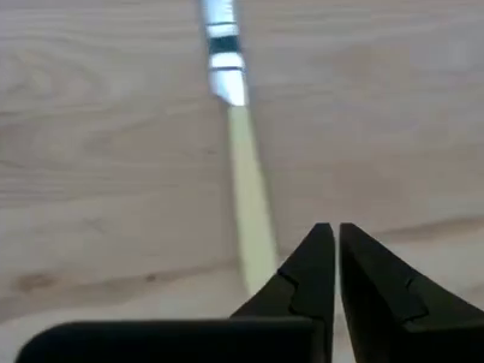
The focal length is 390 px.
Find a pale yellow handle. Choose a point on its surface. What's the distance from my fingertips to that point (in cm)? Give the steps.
Where the fingertips would meet: at (333, 236), depth ≈ 11.0 cm
Pale yellow handle: at (250, 190), depth ≈ 22.0 cm
Forward = object depth - fingertip depth = 22.0 - 11.0 = 11.0 cm
Right of the fingertips ≈ -3.7 cm
Down from the fingertips ≈ -0.7 cm
Total distance = √(forward² + right² + down²) = √(11.0² + (-3.7)² + (-0.7)²) = 11.6 cm
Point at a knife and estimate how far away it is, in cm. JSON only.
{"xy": [220, 22], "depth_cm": 20.1}
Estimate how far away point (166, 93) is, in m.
0.20
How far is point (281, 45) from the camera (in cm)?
21.2
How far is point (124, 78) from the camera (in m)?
0.20
